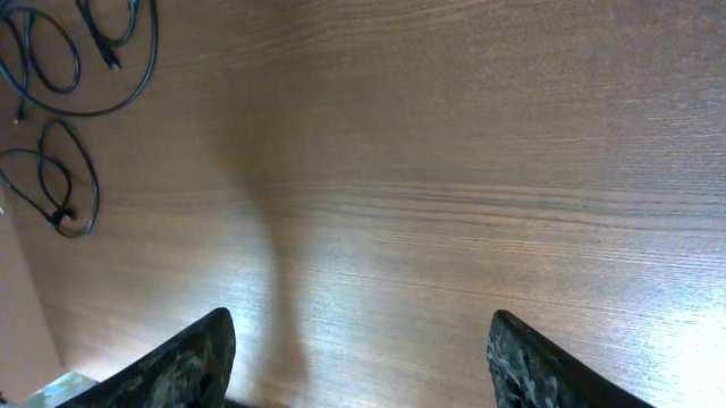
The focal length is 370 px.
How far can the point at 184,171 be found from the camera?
0.482m

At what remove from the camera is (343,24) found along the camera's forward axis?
336 mm

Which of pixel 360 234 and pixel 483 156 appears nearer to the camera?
pixel 483 156

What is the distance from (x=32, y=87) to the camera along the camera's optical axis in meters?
0.596

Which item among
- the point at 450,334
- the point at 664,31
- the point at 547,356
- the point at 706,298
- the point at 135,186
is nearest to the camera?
the point at 547,356

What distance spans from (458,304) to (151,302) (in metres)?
0.506

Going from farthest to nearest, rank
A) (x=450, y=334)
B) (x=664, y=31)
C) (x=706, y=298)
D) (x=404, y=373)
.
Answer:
(x=404, y=373), (x=450, y=334), (x=706, y=298), (x=664, y=31)

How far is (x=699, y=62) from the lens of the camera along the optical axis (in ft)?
0.776

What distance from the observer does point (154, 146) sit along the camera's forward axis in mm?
497

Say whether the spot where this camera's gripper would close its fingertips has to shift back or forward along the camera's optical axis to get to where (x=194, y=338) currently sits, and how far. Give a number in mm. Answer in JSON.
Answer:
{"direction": "back", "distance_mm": 19}

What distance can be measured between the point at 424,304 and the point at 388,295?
0.040m

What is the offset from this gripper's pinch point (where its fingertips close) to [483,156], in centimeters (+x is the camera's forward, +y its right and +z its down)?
(21.6, 10.5, -7.3)

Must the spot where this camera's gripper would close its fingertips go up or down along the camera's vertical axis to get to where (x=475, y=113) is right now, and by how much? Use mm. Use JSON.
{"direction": "up", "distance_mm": 108}

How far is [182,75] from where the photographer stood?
441 millimetres

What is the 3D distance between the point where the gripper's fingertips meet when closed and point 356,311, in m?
0.330

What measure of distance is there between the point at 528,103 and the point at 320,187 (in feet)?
0.696

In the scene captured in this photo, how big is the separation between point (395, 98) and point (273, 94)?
0.449ft

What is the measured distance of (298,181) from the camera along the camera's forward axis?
40.4 cm

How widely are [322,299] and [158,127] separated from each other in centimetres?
31.3

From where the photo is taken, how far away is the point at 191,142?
0.463 meters

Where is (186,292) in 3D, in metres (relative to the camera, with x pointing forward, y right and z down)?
(0.550, -0.260, 0.136)

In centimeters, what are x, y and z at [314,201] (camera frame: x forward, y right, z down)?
(40.0, -4.9, -0.1)

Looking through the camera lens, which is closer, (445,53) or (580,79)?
(580,79)

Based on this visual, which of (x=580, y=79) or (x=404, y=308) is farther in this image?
(x=404, y=308)

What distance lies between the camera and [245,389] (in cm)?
54.6

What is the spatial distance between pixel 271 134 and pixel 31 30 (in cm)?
47.0

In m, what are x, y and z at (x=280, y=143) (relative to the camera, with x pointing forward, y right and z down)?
(0.402, -0.086, -0.065)
